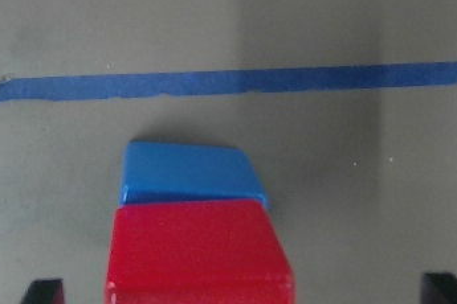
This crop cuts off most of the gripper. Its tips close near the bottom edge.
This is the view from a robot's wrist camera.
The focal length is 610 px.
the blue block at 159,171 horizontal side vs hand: left
